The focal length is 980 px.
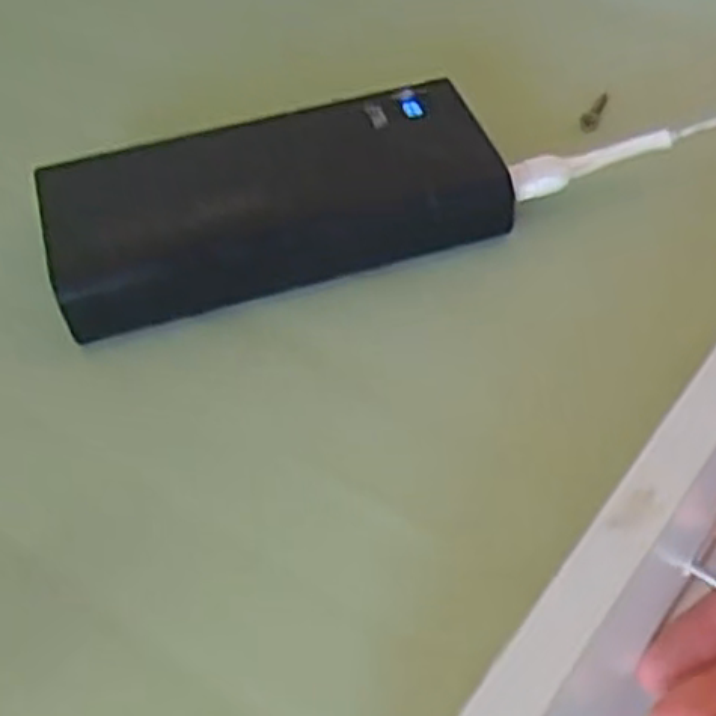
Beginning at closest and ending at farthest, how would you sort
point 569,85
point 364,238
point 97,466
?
point 97,466 < point 364,238 < point 569,85

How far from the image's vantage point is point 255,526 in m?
0.259

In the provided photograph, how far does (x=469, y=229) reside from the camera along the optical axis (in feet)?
1.037

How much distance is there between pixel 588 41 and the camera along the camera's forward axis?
1.355 ft

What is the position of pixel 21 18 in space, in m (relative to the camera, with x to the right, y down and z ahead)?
(-0.147, -0.149, 0.464)

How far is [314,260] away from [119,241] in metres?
0.057

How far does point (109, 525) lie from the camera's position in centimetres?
26.5

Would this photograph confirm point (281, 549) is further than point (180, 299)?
No

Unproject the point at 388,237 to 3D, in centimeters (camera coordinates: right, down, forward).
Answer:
(1.0, -3.8, 31.2)

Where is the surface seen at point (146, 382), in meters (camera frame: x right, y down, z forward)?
(-0.062, 0.008, 0.299)

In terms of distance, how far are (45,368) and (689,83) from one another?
0.273 m

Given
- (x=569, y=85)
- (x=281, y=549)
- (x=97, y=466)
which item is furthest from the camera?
(x=569, y=85)

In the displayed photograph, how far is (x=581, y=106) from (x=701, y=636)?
0.245 metres

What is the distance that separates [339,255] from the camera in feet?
1.024

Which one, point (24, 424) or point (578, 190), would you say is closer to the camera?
point (24, 424)

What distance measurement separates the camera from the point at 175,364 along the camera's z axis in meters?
0.302

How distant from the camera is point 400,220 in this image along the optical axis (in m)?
0.310

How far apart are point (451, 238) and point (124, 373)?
0.358 ft

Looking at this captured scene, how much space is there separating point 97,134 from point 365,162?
146mm

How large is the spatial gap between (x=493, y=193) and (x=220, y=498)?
12.8 cm

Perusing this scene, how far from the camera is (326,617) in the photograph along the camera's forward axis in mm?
239

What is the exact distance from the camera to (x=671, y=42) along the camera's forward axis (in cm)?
40.4
